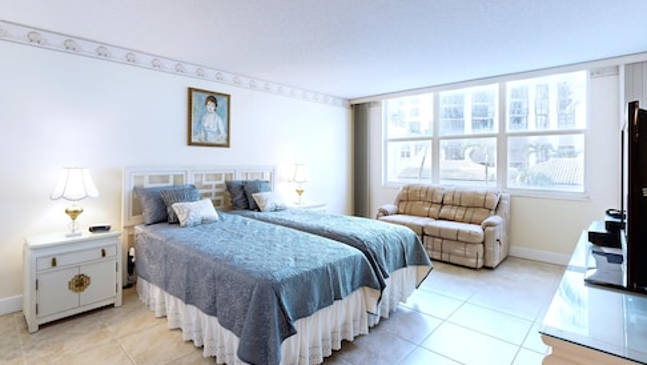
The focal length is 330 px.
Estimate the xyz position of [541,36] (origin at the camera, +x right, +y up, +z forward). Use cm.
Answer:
(197, 136, 318)

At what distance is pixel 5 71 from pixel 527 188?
593 cm

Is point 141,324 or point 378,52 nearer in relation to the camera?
point 141,324

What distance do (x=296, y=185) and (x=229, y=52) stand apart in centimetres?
241

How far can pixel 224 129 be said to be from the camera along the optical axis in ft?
13.3

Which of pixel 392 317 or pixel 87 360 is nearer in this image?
pixel 87 360

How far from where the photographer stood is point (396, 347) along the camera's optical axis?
2.45 meters

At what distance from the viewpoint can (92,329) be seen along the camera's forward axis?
2.42 m

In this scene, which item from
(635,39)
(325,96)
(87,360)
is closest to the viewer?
(87,360)

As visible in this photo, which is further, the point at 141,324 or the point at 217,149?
the point at 217,149

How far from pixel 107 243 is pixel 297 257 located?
5.75 ft

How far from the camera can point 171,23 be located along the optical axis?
2.55 metres

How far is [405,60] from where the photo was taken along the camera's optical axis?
149 inches

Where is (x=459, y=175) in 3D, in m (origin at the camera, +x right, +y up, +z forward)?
(2.03, 0.14, 5.26)

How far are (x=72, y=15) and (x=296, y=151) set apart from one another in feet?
11.0

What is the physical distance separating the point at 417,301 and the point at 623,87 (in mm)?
3312

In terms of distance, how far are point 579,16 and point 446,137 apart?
2613 mm

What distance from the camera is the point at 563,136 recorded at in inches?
177

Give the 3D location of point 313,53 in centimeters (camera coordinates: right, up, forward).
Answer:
(-13, 140, 345)

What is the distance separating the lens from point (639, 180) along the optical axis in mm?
1201

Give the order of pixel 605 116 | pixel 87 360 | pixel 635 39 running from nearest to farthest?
pixel 87 360 → pixel 635 39 → pixel 605 116

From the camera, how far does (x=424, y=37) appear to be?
3104 millimetres

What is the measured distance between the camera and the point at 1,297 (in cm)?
250
